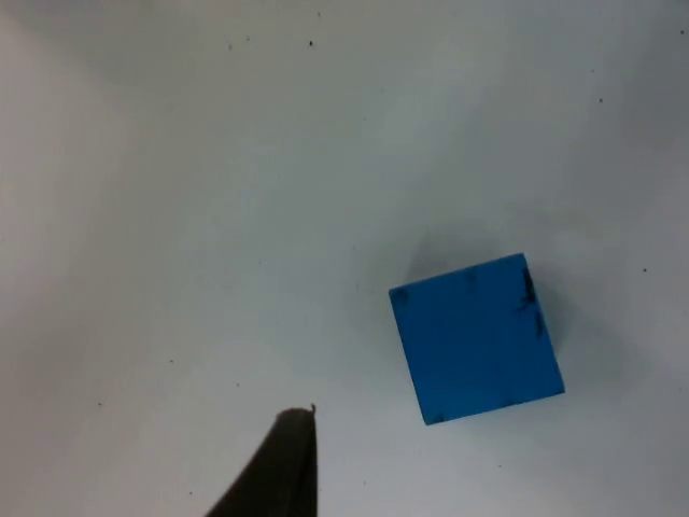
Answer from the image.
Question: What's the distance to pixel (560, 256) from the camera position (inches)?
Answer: about 10.7 inches

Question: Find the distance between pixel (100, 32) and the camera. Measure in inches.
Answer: about 12.6 inches

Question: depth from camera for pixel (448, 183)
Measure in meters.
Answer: about 0.283 meters

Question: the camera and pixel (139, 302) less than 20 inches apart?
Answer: yes

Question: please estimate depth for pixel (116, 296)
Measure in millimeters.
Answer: about 305 millimeters

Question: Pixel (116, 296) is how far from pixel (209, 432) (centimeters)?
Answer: about 7.6 centimeters

